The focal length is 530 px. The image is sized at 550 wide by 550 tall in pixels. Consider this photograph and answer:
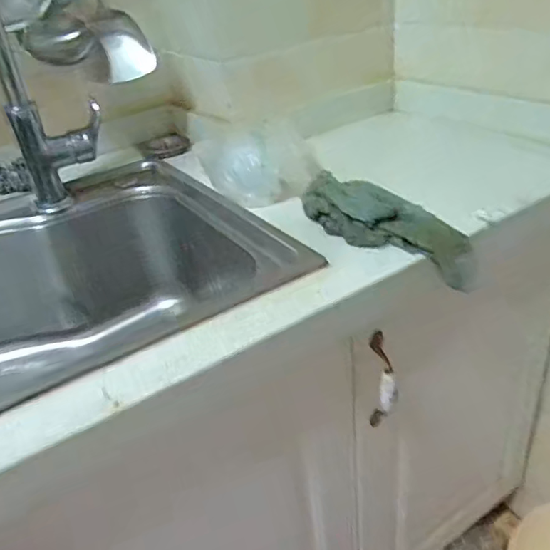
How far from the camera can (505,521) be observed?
102.7 cm

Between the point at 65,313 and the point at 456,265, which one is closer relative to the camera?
the point at 456,265

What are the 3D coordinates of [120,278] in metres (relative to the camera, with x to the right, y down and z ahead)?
(-0.229, 0.006, 0.785)

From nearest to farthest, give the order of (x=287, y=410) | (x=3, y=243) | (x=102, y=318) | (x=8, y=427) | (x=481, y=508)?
1. (x=8, y=427)
2. (x=287, y=410)
3. (x=3, y=243)
4. (x=102, y=318)
5. (x=481, y=508)

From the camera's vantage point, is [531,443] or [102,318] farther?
[531,443]

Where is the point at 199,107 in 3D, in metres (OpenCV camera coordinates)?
(-0.123, -0.271, 0.854)

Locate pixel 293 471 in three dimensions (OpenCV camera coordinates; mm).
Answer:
(23, 242, 649)

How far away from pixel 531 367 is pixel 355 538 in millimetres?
388

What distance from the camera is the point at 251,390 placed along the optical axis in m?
0.632

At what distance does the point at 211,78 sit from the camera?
78.6 centimetres

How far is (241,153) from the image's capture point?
603mm

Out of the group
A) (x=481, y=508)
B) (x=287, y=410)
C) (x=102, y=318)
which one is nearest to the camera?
(x=287, y=410)

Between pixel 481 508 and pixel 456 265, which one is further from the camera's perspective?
pixel 481 508

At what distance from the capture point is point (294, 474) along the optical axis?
649 millimetres

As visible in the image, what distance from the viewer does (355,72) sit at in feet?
3.010

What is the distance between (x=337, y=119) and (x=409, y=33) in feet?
0.582

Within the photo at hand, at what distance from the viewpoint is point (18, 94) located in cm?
63.9

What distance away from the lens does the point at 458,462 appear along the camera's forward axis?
0.858 metres

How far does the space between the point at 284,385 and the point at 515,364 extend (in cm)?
41.8

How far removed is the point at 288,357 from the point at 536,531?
51.2cm

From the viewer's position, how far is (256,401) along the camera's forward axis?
634mm

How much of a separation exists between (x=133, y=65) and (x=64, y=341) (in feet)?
1.357

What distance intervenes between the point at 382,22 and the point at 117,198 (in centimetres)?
52.5
